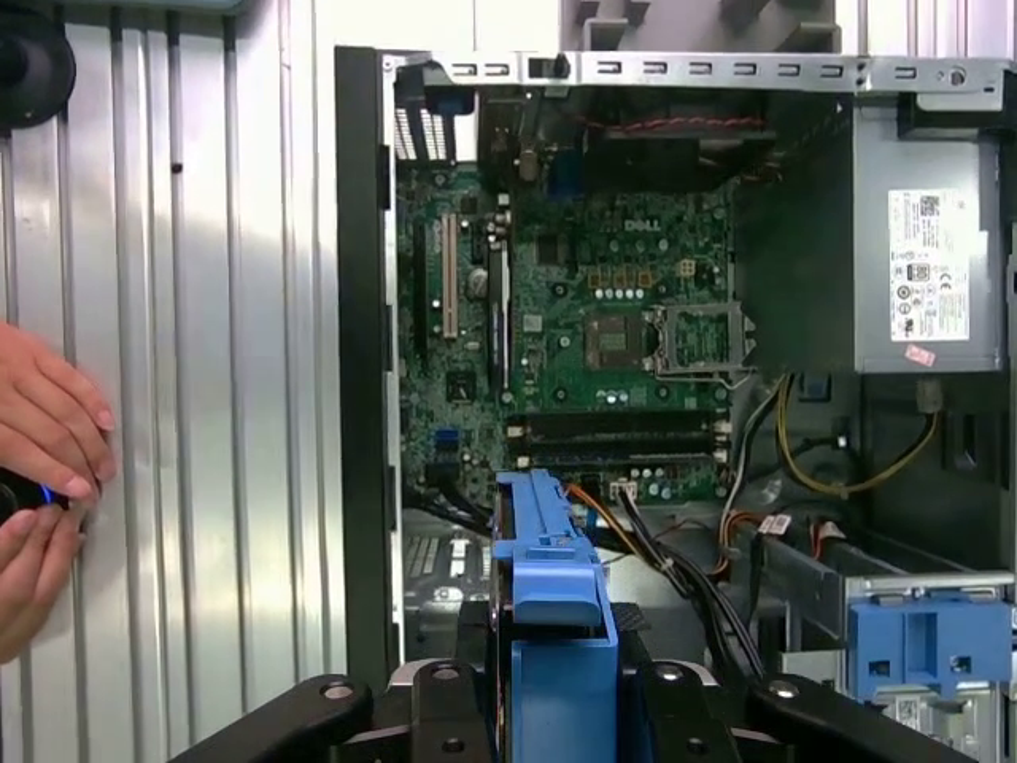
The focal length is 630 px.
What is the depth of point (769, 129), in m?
0.317
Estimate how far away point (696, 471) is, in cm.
46.4
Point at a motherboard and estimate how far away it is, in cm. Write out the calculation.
Pixel: (574, 326)
Edges: (571, 199), (571, 480)
Apparent size = 480 − 199 = 281 px
True size ≈ 20.2 cm
Depth = focal length × true size / apparent size = 630 × 20.2 / 281 = 45.3 cm
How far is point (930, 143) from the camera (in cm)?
32.1
